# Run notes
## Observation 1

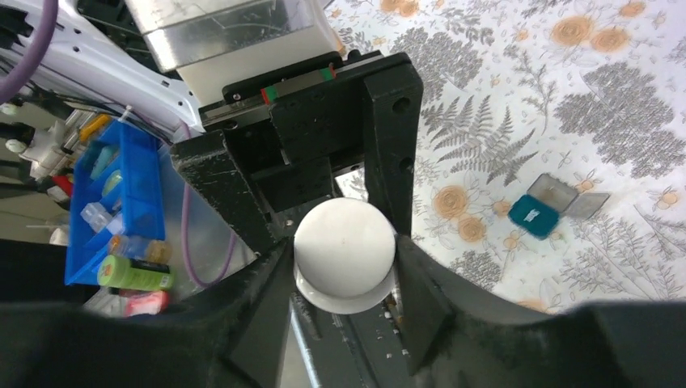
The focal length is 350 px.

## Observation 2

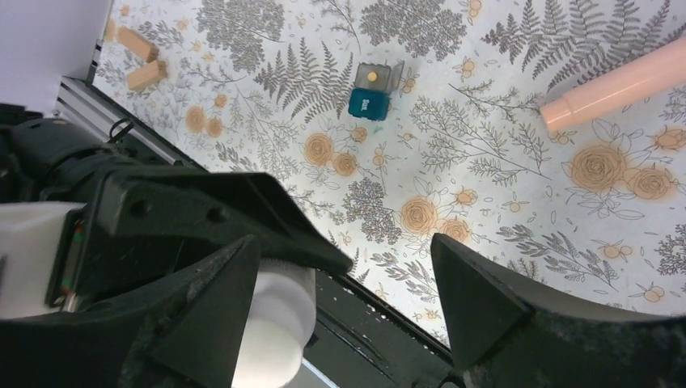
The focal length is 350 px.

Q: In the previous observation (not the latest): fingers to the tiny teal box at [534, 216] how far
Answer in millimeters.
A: about 257 mm
